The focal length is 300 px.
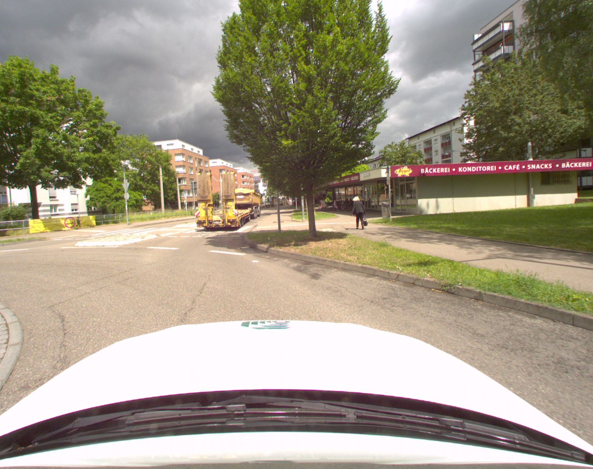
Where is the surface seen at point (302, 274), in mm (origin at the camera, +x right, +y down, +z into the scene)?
(81, 855, 6770)

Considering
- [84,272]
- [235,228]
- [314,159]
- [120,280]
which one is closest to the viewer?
[120,280]

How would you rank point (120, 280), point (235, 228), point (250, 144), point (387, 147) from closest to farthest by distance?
point (120, 280), point (250, 144), point (235, 228), point (387, 147)

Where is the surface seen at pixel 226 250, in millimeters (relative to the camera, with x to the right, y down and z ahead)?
(-2579, 556, 10773)

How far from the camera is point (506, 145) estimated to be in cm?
3469

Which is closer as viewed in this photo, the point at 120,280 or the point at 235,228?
the point at 120,280

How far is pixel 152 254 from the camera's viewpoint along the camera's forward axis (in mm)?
10090

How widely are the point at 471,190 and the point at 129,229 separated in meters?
24.7

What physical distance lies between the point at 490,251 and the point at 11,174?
104 feet

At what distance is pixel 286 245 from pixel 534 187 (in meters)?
20.6

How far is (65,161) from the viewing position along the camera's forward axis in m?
18.5

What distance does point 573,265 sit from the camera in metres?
6.17

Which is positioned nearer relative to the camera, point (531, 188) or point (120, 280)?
point (120, 280)

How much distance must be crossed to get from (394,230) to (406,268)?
6994 millimetres

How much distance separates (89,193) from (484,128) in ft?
162

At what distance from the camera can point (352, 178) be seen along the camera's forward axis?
26.8 m

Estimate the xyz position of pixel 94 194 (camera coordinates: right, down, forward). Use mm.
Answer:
(-28943, -5490, 39383)

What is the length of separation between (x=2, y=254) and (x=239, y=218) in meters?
11.2

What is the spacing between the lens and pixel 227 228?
1967 centimetres

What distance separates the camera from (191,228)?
19978 millimetres

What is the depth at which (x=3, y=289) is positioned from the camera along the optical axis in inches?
234

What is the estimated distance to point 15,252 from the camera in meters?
11.2

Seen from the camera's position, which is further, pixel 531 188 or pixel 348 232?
pixel 531 188
